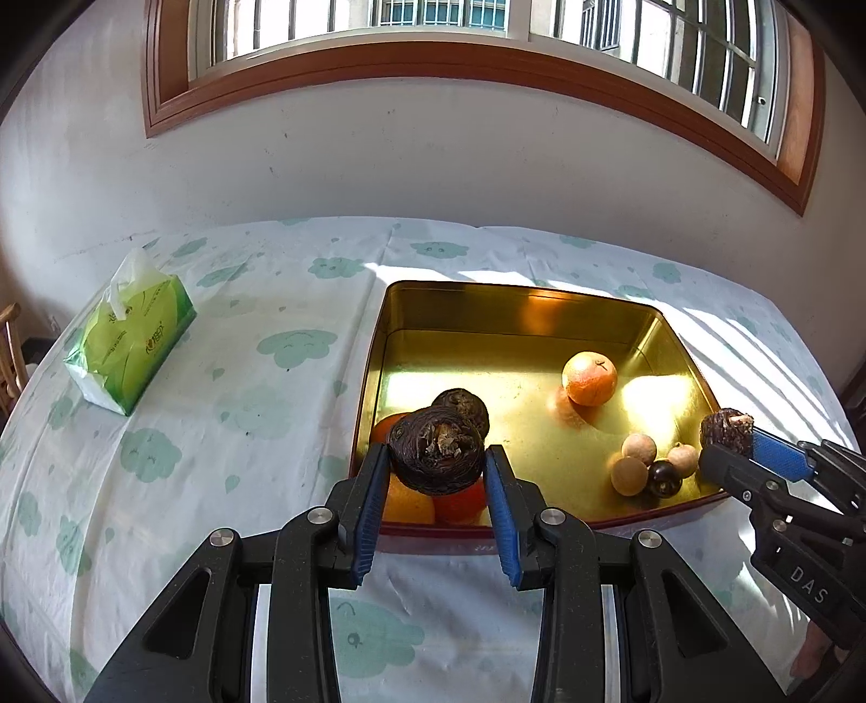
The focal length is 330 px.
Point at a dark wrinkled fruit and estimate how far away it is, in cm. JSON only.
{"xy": [435, 459], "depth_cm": 10.9}
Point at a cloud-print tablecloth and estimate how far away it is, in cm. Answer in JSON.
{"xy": [243, 390], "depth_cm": 22.2}
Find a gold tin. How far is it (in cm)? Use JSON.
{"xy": [374, 346], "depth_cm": 19.7}
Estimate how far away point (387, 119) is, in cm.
43.3
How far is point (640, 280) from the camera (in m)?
0.376
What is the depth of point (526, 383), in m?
0.242
